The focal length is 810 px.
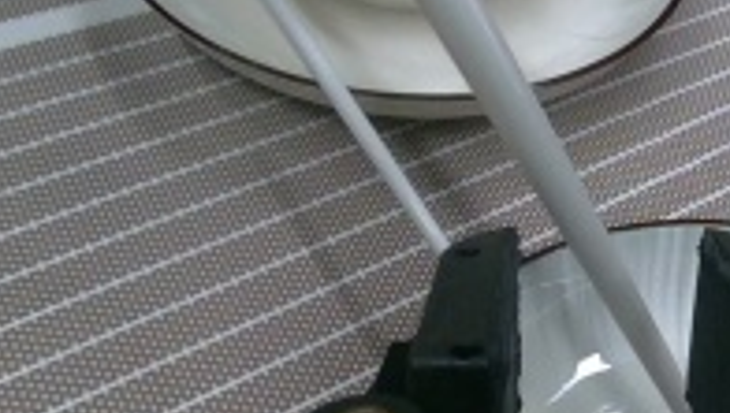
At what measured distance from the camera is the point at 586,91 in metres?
0.252

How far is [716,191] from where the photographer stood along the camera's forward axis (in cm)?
22.8

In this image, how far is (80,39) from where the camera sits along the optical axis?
262mm

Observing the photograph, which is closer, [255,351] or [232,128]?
[255,351]

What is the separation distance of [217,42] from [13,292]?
8.1 cm

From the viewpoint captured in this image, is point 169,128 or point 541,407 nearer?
point 541,407

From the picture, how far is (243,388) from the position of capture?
194 mm

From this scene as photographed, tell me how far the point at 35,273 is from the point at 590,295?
13.4cm

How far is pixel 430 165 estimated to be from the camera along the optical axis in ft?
0.767

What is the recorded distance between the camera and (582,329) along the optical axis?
0.566ft

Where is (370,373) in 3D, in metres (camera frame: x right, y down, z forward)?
(0.002, 0.040, 0.196)

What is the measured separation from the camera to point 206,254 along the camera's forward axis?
21.6 cm

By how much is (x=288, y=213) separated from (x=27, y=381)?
72 mm

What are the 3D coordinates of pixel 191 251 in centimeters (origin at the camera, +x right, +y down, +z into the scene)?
(-4.2, 1.2, 21.7)

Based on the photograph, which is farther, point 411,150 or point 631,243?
point 411,150

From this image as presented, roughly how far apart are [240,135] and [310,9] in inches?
2.01

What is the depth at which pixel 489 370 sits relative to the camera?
0.234ft
